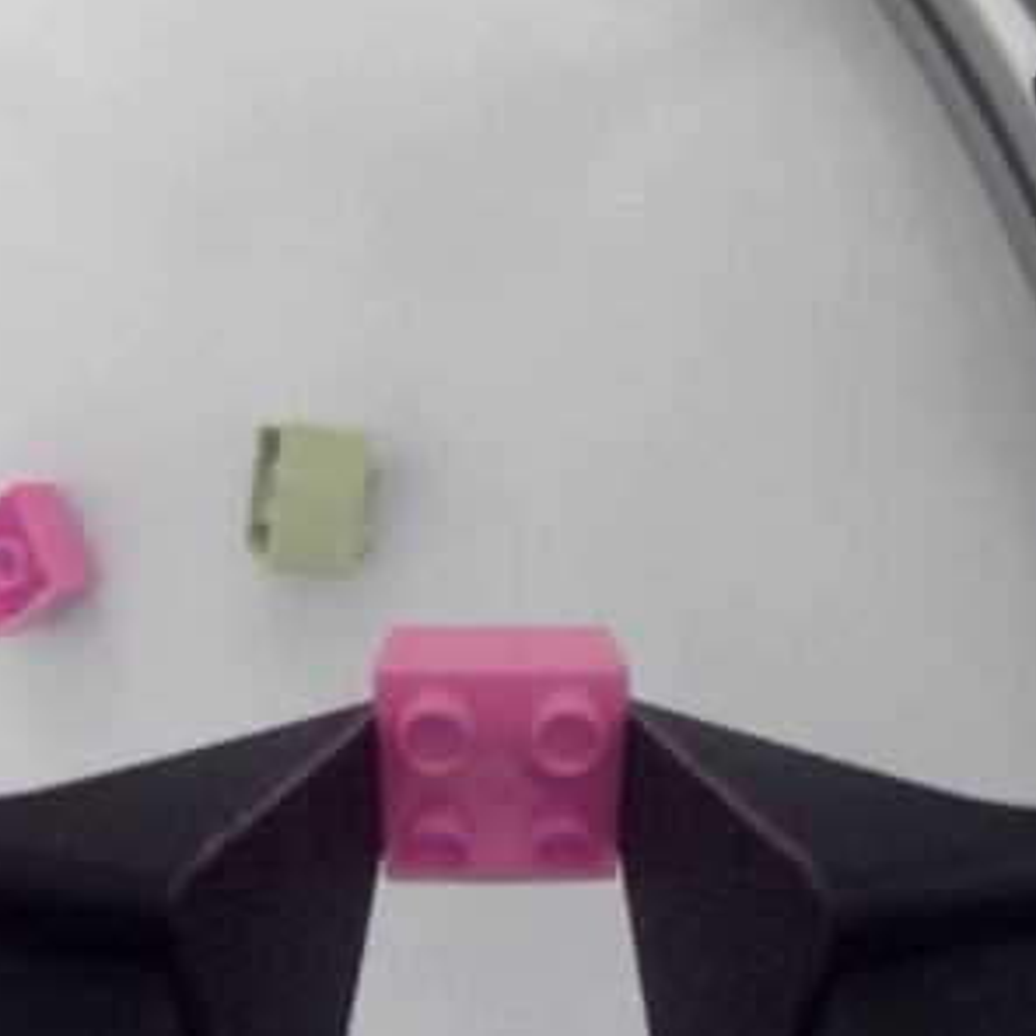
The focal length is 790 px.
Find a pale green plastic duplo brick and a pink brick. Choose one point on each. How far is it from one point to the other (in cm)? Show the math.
Pale green plastic duplo brick: pixel (316, 460), depth: about 16.2 cm
Pink brick: pixel (22, 554), depth: about 18.2 cm
Gap across the image: about 9.0 cm
Depth gap = 18.2 - 16.2 = 2.0 cm
Straight-line distance = sqrt(gap across the image^2 + depth gap^2) = sqrt(9.0^2 + 2.0^2) = 9.2 cm
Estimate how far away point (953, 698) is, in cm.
17.9
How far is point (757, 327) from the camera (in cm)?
18.2
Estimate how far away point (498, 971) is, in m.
0.191
